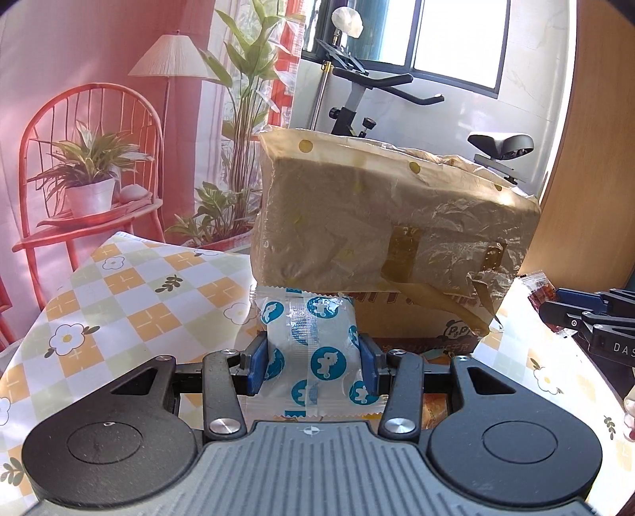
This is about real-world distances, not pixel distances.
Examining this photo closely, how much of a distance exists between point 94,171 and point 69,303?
0.419m

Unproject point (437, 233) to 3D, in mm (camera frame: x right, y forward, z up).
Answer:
(112, 248, 32)

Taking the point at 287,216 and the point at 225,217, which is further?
the point at 225,217

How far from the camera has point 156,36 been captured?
48.0cm

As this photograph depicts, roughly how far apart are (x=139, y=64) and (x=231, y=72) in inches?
11.69

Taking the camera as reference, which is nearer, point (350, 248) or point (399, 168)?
point (399, 168)

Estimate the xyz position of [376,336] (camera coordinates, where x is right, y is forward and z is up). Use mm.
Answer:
(70, 313, -74)

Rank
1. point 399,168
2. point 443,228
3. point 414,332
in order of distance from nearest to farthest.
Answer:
1. point 399,168
2. point 443,228
3. point 414,332

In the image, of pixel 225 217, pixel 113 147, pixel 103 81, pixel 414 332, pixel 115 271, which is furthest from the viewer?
pixel 225 217

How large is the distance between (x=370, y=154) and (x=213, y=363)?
18.6 centimetres

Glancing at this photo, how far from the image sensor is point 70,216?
54.9 cm

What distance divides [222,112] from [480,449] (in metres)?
0.935

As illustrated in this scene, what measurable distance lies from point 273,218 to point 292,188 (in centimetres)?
2.9

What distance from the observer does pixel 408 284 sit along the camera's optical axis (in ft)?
0.834

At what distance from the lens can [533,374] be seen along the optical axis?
0.323 m

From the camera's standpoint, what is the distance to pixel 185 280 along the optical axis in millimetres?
410

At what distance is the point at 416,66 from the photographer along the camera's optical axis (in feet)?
3.944

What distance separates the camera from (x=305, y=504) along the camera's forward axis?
0.129ft

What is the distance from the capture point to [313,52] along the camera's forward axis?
4.240ft

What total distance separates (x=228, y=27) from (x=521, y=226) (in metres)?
0.869

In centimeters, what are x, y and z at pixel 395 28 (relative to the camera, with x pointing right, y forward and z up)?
(45.6, 117.8, 131.8)

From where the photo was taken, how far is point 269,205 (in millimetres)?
229

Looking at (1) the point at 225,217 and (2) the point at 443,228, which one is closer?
(2) the point at 443,228
